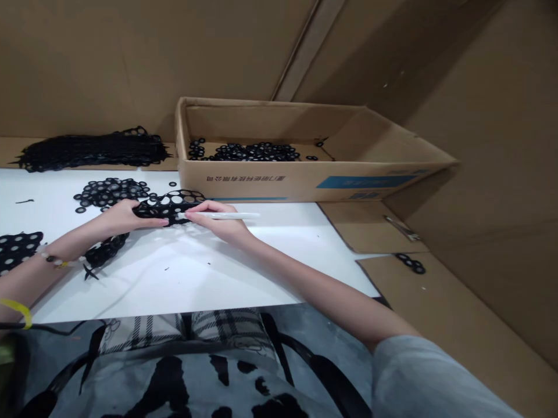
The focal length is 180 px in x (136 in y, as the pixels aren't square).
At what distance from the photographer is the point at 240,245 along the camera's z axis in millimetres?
276

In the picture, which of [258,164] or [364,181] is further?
[364,181]

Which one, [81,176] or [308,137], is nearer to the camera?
[81,176]

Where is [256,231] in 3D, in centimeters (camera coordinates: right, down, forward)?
(-4.4, 6.1, 39.1)

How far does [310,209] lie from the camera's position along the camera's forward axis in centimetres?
49.4

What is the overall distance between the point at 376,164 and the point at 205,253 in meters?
0.358

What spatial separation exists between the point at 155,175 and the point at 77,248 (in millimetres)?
287

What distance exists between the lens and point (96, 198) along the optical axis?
0.853 ft

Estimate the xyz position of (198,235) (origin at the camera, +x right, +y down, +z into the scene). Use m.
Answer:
(-0.142, 0.069, 0.322)

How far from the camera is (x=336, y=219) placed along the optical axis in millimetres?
491

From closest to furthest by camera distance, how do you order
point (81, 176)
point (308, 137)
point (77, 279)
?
point (77, 279) < point (81, 176) < point (308, 137)

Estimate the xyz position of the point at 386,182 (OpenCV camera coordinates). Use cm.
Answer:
(19.7, -7.0, 48.3)

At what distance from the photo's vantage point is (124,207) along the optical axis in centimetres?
21.2

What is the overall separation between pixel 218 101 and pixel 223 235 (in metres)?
0.427

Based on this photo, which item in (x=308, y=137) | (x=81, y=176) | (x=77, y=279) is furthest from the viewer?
(x=308, y=137)

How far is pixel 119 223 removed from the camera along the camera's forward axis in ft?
0.640

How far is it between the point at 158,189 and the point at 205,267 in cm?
24.8

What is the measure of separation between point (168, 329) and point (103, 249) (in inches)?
11.71

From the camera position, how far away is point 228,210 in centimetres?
29.0

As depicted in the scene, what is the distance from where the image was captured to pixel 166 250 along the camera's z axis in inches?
10.87

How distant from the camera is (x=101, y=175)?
0.994ft

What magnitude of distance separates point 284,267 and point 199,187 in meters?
0.220
